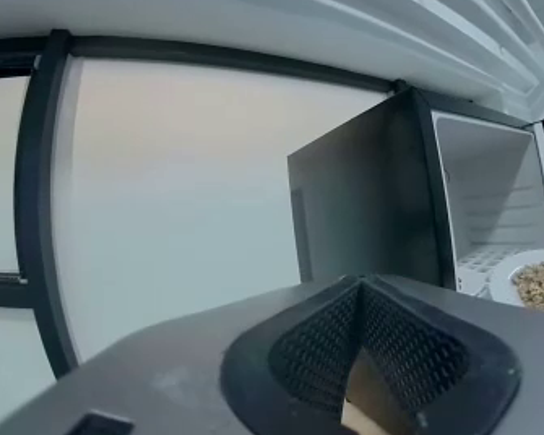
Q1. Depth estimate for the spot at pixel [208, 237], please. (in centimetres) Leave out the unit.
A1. 93.8

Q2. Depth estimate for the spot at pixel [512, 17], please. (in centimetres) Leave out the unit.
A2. 63.7

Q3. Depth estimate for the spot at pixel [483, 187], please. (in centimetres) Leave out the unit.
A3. 41.5

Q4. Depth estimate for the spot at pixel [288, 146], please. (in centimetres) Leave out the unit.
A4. 102.6

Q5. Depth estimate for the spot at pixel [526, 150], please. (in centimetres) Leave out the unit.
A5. 30.1

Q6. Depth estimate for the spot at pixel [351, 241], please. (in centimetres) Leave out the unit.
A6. 31.0

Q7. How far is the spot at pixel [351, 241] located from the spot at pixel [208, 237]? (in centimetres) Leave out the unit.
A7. 70.9

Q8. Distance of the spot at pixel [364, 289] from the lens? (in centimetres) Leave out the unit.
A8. 10.4

